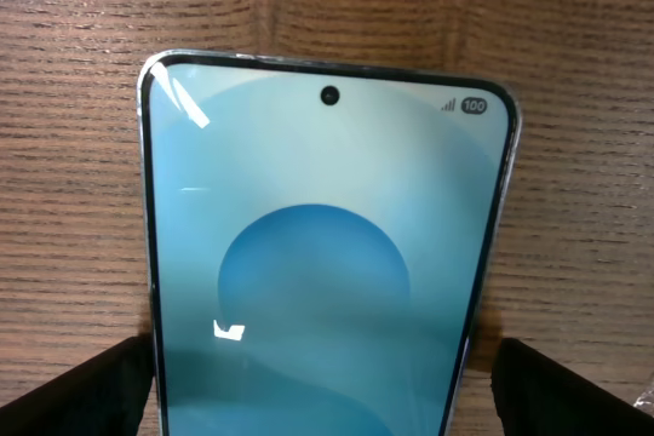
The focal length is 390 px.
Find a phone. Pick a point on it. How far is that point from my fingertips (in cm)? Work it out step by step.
Where the fingertips would meet: at (324, 358), depth ≈ 9.5 cm
Phone: at (325, 167), depth ≈ 7.8 cm
Ahead = object depth - fingertip depth = 7.8 - 9.5 = -1.7 cm
Right of the fingertips ≈ 0.0 cm
Down from the fingertips ≈ -4.4 cm
Total distance = sqrt(ahead^2 + right^2 + down^2) = sqrt((-1.7)^2 + 0.0^2 + (-4.4)^2) = 4.7 cm
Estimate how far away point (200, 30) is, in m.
0.074
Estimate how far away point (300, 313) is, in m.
0.088
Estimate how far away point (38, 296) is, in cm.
9.2
